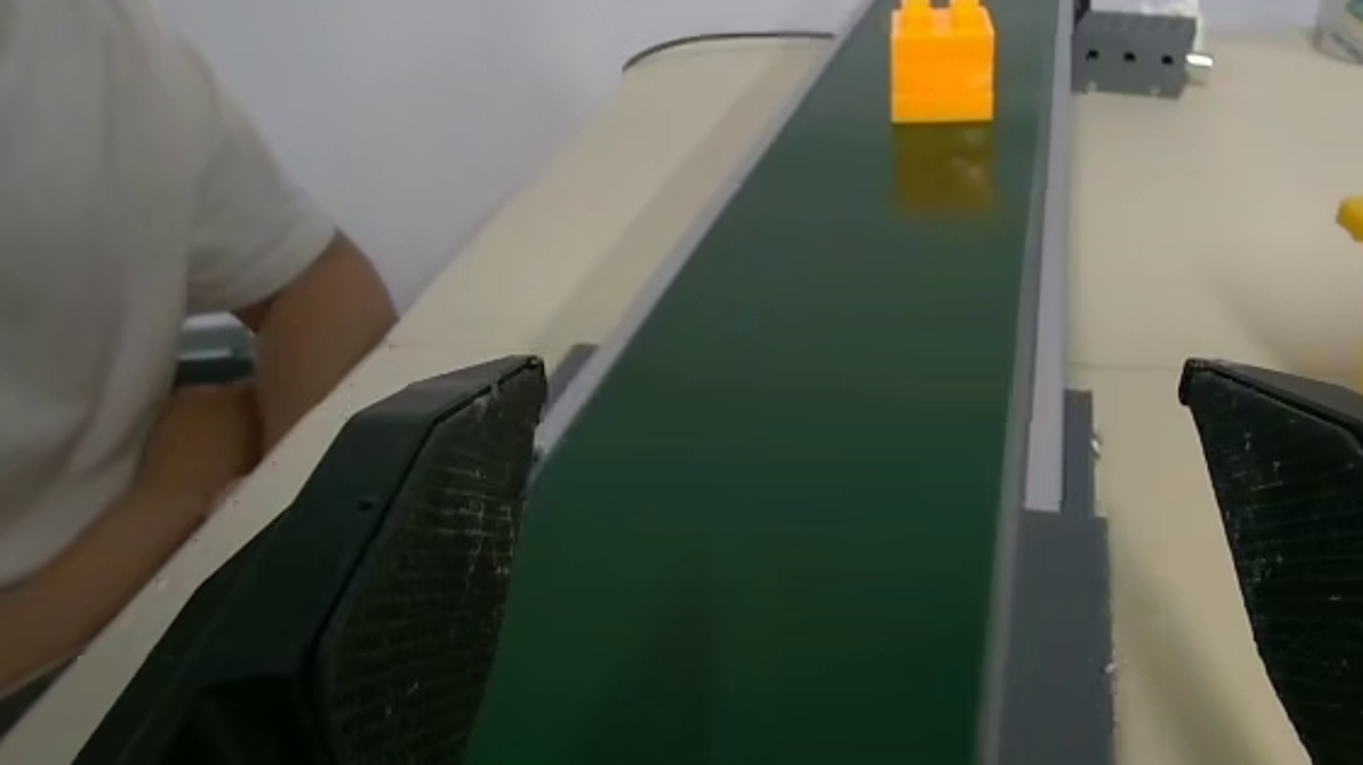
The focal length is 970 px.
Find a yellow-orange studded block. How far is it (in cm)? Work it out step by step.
Location: (941, 44)
Edges: (943, 8), (943, 120)
Apparent size = 120 - 8 = 112 px
True size ≈ 3.6 cm
Depth = focal length × true size / apparent size = 970 × 3.6 / 112 = 31.2 cm
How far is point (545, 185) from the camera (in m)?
0.481
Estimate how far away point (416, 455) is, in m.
0.073
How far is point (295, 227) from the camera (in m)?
0.644
